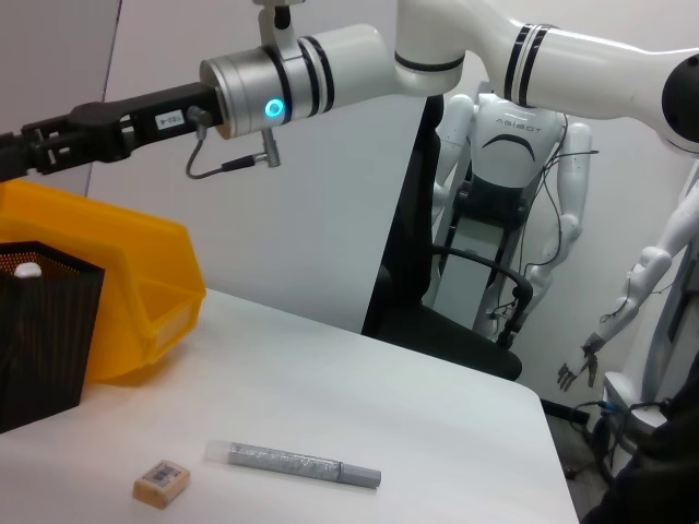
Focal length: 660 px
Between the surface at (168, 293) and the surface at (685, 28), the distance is 2.34 m.
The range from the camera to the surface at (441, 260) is 2.64 m.
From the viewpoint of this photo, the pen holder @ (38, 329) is 0.44 m away.
